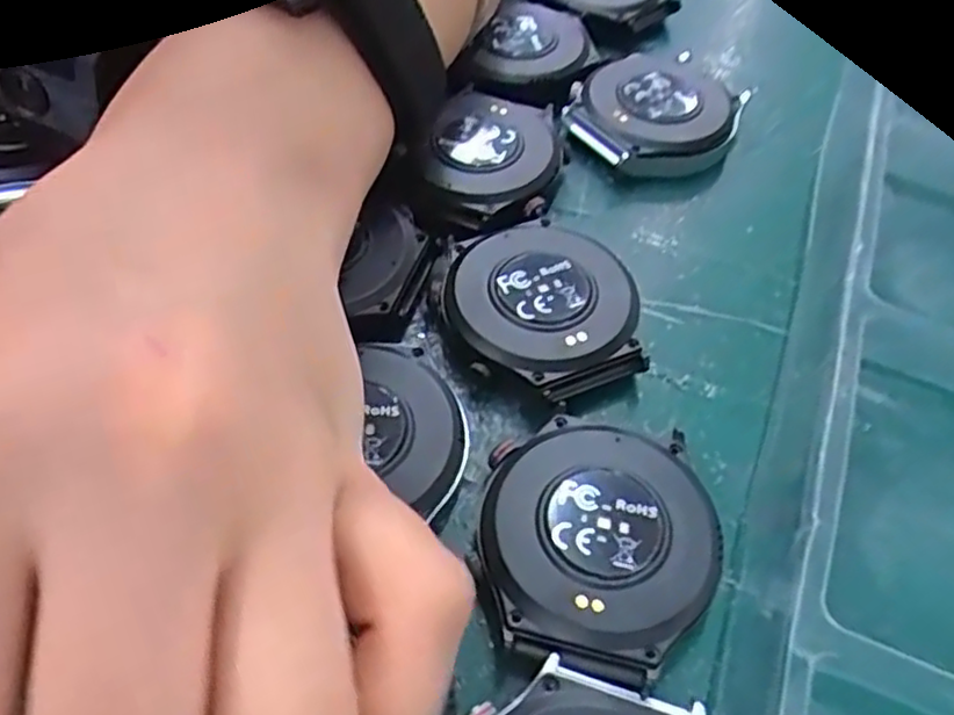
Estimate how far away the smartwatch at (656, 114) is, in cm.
22.9
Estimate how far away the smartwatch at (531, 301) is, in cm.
18.0
